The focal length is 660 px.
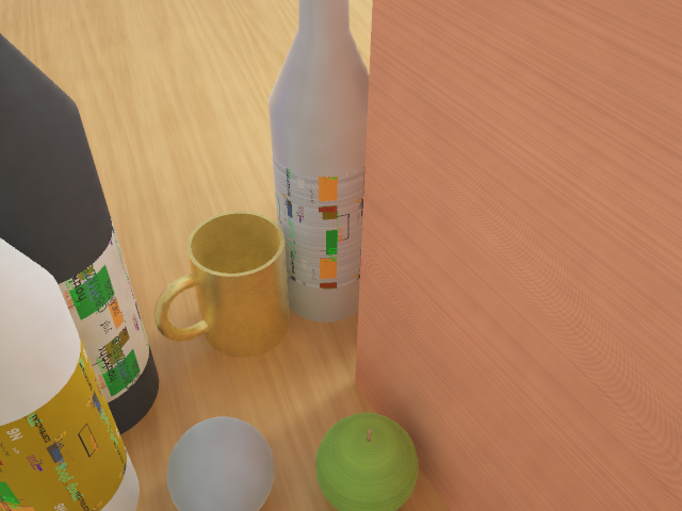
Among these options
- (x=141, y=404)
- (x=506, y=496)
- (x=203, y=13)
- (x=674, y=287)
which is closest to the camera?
(x=674, y=287)

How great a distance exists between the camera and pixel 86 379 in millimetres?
341

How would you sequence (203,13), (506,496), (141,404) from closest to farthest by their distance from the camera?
(506,496)
(141,404)
(203,13)

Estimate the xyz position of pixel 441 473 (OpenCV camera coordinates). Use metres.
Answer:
(0.065, 0.140, 0.422)

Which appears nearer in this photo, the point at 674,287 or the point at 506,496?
the point at 674,287

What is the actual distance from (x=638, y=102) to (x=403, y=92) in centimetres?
12.5

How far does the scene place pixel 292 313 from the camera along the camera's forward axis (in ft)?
1.813

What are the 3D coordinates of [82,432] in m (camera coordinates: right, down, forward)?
(-0.136, 0.093, 0.344)

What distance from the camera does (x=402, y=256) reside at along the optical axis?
361mm

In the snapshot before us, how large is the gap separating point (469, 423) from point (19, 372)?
0.230 meters

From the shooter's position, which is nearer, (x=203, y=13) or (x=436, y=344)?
(x=436, y=344)

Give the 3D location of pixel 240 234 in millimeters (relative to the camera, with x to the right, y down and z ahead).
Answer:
(-80, -16, 520)

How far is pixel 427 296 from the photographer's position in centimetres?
35.3

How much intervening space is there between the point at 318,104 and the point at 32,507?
0.927 ft

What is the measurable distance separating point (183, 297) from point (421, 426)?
0.246m

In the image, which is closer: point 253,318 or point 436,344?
point 436,344

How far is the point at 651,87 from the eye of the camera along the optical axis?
0.629ft

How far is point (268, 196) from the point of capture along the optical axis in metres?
0.666

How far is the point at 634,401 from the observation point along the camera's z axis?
24.6 cm

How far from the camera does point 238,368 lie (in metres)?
0.511

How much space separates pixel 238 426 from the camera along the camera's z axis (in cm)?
40.5

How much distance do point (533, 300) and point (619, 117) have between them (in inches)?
3.71

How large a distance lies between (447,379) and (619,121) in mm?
199
